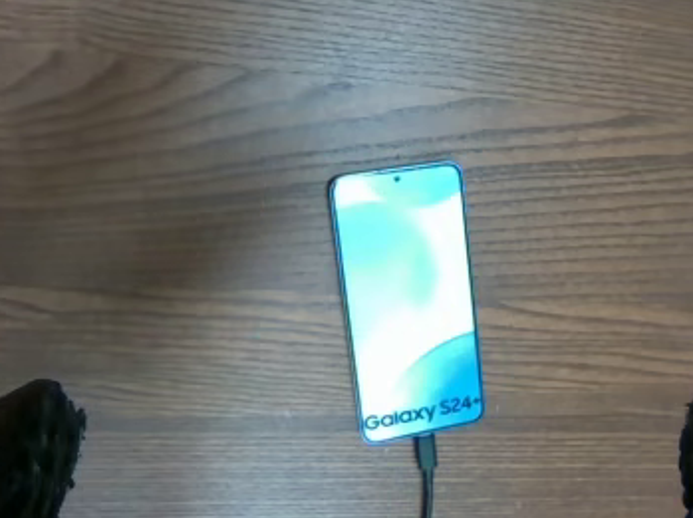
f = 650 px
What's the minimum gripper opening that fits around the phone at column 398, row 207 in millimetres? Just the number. 75
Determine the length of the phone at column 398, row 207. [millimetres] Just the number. 158
